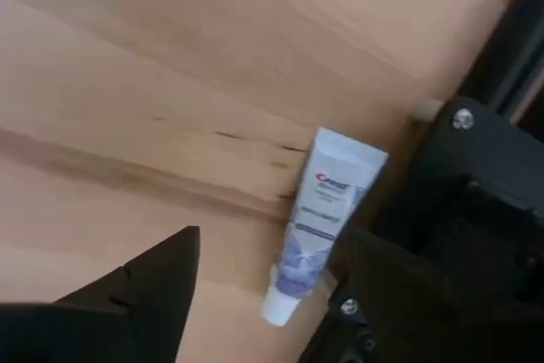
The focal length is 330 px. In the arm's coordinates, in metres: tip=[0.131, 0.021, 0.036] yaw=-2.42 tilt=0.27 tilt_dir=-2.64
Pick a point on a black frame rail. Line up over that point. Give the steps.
Black frame rail: pixel (515, 63)
Where the gripper would land: (239, 178)
Error right in the image ~ 0.138 m
Error up in the image ~ 0.052 m
Image right, in the arm's axes = (cos(yaw), sin(yaw)) = (cos(-2.42), sin(-2.42)) = (-0.751, -0.661)
Image up, in the arm's axes = (-sin(yaw), cos(yaw)) = (0.661, -0.751)
Move = error right * image right + error up * image up = 0.138 * (-0.751, -0.661) + 0.052 * (0.661, -0.751) = (-0.069, -0.130) m
New position = tip + move = (0.131, 0.021) + (-0.069, -0.130) = (0.062, -0.109) m
Length of the move = sqrt((-0.069)**2 + (-0.130)**2) = 0.147 m
Lined up before the move (within 0.02 m)? 0.147 >= 0.02, so no
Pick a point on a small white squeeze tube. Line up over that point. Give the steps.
Small white squeeze tube: pixel (321, 224)
Where the gripper would land: (239, 178)
Error right in the image ~ 0.038 m
Error up in the image ~ -0.022 m
Image right, in the arm's axes = (cos(yaw), sin(yaw)) = (cos(-2.42), sin(-2.42)) = (-0.751, -0.661)
Image up, in the arm's axes = (-sin(yaw), cos(yaw)) = (0.661, -0.751)
Move = error right * image right + error up * image up = 0.038 * (-0.751, -0.661) + (-0.022) * (0.661, -0.751) = (-0.043, -0.009) m
New position = tip + move = (0.131, 0.021) + (-0.043, -0.009) = (0.088, 0.012) m
Length of the move = sqrt((-0.043)**2 + (-0.009)**2) = 0.044 m
Lined up before the move (within 0.02 m)? 0.044 >= 0.02, so no
